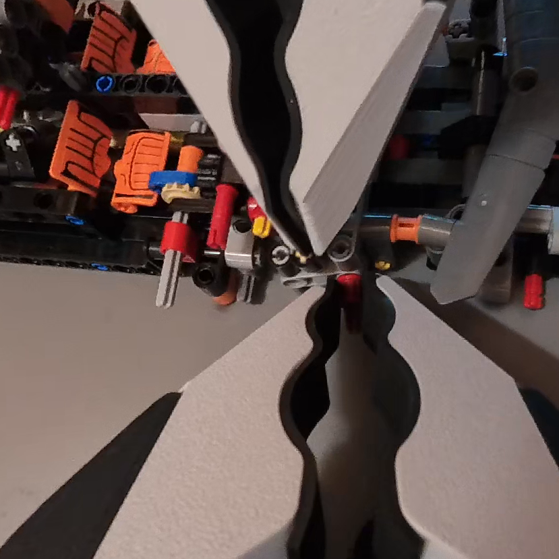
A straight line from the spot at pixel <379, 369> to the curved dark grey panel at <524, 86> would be 8.0 cm long.
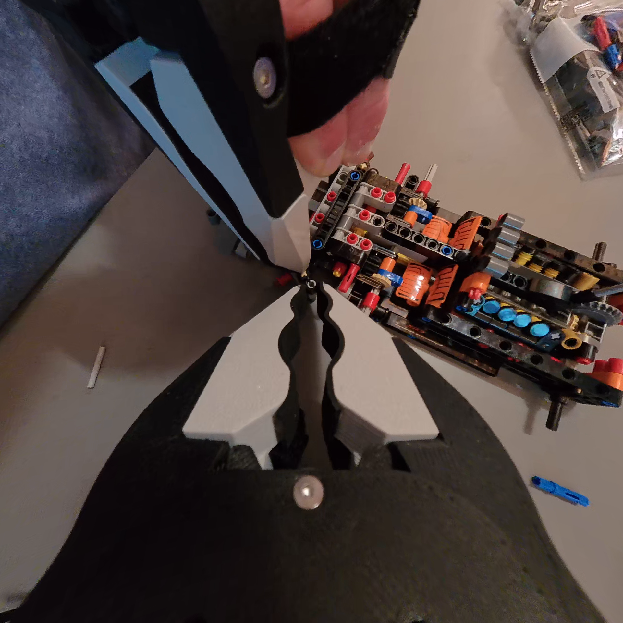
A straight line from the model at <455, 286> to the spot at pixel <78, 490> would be 23.0 cm long.
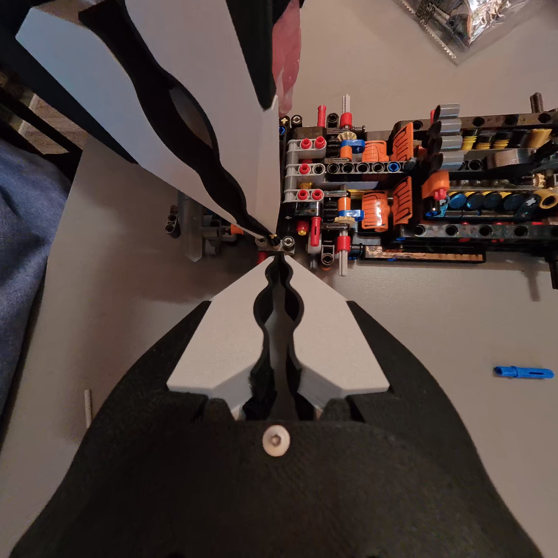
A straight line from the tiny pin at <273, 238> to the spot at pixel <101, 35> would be 9.6 cm long.
